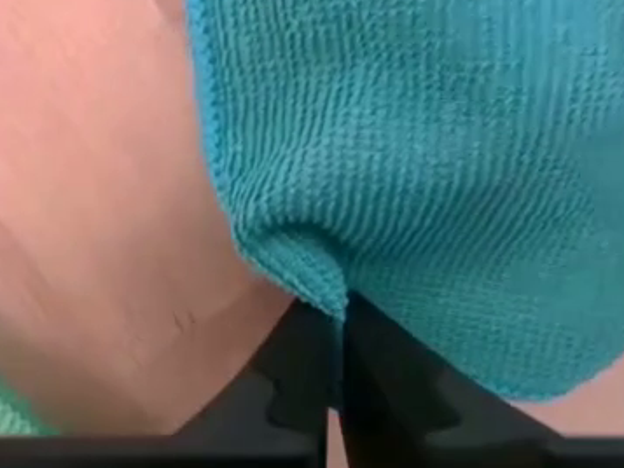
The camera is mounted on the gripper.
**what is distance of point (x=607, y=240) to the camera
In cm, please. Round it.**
11

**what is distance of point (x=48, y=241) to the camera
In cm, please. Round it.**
11

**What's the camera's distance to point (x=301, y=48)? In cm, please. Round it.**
10

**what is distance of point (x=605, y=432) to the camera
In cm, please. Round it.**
13

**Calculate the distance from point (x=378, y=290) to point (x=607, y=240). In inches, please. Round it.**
2

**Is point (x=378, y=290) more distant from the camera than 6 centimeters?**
yes

